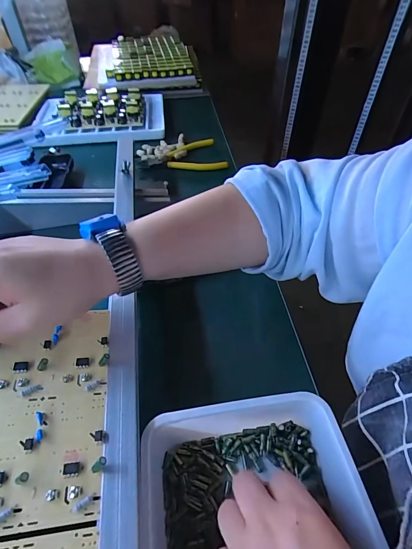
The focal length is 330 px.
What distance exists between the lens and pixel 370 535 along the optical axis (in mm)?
202

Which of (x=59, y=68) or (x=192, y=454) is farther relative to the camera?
(x=59, y=68)

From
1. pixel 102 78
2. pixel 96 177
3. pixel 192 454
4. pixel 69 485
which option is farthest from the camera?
pixel 102 78

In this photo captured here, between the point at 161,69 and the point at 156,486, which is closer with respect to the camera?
the point at 156,486

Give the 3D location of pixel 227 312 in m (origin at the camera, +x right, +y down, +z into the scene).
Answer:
(0.024, 0.043, 0.370)

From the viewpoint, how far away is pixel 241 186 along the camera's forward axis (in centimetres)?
28.2

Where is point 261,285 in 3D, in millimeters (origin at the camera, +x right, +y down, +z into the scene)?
(60, 12, 357)

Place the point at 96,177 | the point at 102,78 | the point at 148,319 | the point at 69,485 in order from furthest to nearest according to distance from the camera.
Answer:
the point at 102,78 > the point at 96,177 > the point at 148,319 > the point at 69,485

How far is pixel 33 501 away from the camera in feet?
0.630

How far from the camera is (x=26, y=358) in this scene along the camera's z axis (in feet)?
0.813

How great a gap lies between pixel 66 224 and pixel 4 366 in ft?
0.882

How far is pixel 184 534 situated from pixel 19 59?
1020 millimetres

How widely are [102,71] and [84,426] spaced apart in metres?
0.846

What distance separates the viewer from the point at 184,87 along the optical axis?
2.557ft

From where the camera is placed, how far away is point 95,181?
54.7cm

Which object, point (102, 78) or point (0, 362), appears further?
point (102, 78)

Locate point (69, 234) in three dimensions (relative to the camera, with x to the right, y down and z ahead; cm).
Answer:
(-19.9, -5.8, 47.7)

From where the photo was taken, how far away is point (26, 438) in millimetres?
213

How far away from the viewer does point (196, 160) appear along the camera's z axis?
1.893 ft

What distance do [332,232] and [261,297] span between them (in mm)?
120

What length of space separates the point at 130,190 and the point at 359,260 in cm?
30.7

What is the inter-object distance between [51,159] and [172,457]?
0.500m

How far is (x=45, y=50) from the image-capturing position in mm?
827
